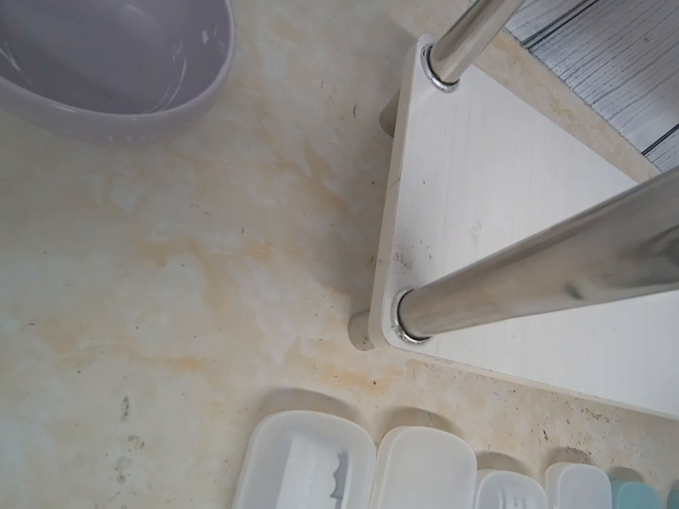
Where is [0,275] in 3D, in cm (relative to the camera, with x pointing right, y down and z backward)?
(-14.9, 1.1, -21.4)

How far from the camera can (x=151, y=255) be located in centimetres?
23.9

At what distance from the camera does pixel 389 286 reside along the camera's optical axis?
0.720 ft

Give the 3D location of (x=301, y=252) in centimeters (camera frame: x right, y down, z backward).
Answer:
(-2.1, 0.1, -27.3)

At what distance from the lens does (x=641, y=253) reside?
10.6 centimetres

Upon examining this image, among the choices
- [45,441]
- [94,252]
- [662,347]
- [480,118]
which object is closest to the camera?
[45,441]

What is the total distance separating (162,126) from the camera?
19.9cm

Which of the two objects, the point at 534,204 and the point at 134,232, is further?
the point at 534,204

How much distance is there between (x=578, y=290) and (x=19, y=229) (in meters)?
0.245

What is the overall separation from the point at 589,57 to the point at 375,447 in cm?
45.8

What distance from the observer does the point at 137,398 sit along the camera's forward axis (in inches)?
8.63

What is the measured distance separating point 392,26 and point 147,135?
237 mm

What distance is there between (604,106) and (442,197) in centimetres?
39.0

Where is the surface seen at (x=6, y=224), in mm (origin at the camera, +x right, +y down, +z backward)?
(-149, -11, -220)

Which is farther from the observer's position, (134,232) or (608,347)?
(608,347)

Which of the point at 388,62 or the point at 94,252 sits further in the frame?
the point at 388,62

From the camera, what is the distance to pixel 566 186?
30.5 cm

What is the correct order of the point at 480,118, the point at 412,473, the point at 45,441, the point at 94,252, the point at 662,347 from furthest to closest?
the point at 662,347, the point at 480,118, the point at 412,473, the point at 94,252, the point at 45,441

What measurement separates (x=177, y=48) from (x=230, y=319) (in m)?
0.137

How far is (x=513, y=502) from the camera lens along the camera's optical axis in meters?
0.277

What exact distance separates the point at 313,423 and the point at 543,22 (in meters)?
0.439

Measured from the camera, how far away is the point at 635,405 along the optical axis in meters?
0.282

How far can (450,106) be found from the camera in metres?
0.271
